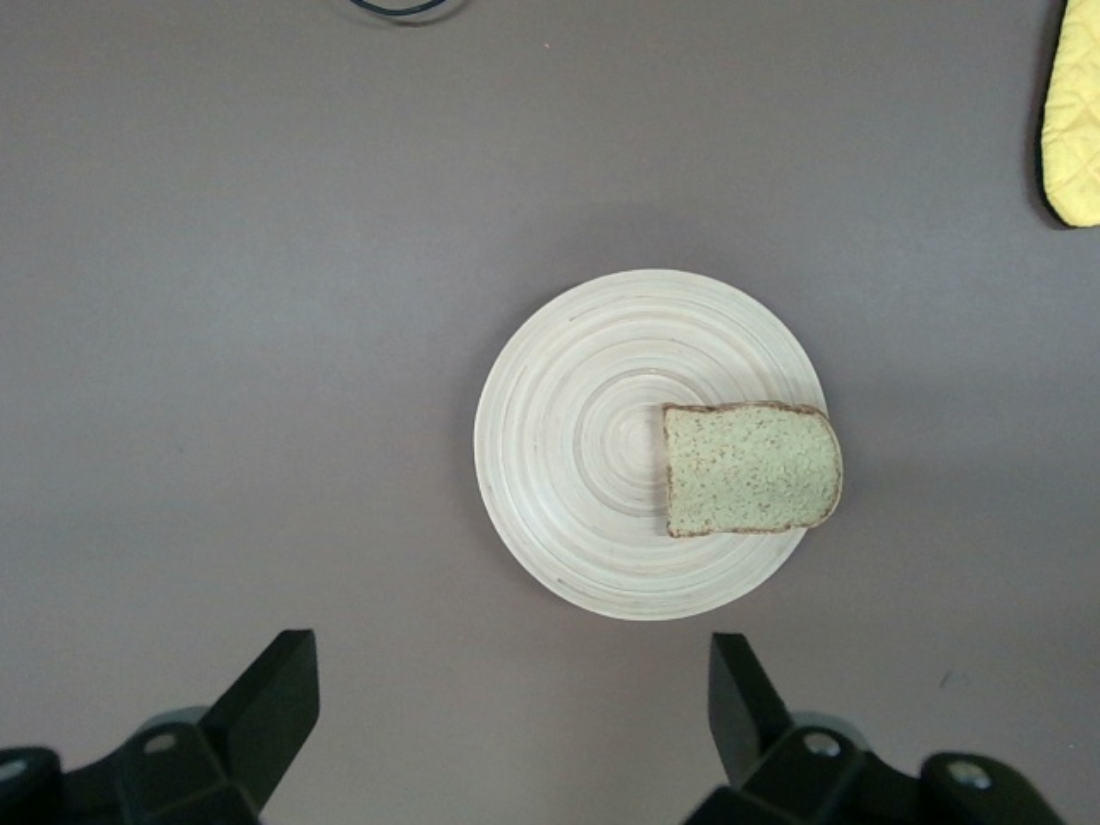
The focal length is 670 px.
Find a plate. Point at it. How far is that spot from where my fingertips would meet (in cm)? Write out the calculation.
Where the fingertips would meet: pixel (513, 671), depth: about 16.4 cm
Plate: pixel (568, 425), depth: about 59.2 cm
Ahead = object depth - fingertip depth = 59.2 - 16.4 = 42.8 cm
Right of the fingertips: about 2.1 cm
Down from the fingertips: about -5.7 cm
Straight-line distance = sqrt(ahead^2 + right^2 + down^2) = sqrt(42.8^2 + 2.1^2 + (-5.7)^2) = 43.2 cm
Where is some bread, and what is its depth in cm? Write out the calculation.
Position in the image: (753, 468)
Opposite edges: (667, 471), (840, 464)
Size in the image = sqrt((840 - 667)^2 + (471 - 464)^2) = 173 px
True size: about 14.1 cm
Depth = focal length * true size / size in the image = 670 * 14.1 / 173 = 54.6 cm
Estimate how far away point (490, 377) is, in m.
0.565
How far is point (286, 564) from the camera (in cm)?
62.5
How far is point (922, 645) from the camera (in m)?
0.623
